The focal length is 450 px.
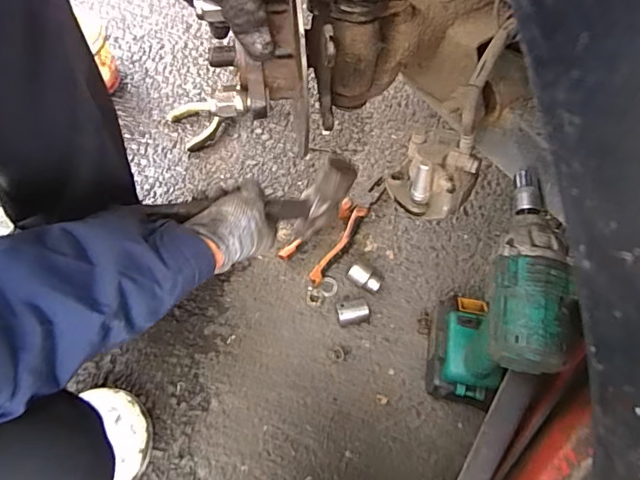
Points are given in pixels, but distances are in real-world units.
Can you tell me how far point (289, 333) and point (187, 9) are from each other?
2.231 ft

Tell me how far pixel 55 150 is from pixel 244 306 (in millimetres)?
295

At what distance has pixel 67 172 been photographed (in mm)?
441

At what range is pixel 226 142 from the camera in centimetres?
72.3

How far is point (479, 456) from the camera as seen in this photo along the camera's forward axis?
0.40m

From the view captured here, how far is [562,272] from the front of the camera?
349mm

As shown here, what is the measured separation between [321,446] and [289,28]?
442 millimetres

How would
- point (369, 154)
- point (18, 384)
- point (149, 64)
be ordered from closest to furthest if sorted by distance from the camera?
point (18, 384)
point (369, 154)
point (149, 64)

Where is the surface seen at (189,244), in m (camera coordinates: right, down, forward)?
(-0.118, 0.004, 0.400)

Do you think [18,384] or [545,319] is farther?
[545,319]

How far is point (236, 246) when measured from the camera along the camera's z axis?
0.43 meters

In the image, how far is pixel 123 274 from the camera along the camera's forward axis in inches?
13.31

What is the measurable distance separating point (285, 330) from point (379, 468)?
7.49 inches

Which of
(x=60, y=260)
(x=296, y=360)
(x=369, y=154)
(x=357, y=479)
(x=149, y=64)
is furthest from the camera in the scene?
(x=149, y=64)

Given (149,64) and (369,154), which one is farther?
(149,64)

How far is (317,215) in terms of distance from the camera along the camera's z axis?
531mm

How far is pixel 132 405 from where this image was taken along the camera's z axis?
0.53m

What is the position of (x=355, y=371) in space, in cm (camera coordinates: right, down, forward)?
(4.4, 16.1, 56.1)

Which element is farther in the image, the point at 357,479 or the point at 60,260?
the point at 357,479

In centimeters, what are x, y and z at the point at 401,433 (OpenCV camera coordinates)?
(9.4, 22.3, 53.1)

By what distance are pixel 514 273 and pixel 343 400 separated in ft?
0.92

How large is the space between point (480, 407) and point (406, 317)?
0.436ft

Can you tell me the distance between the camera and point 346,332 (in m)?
0.58
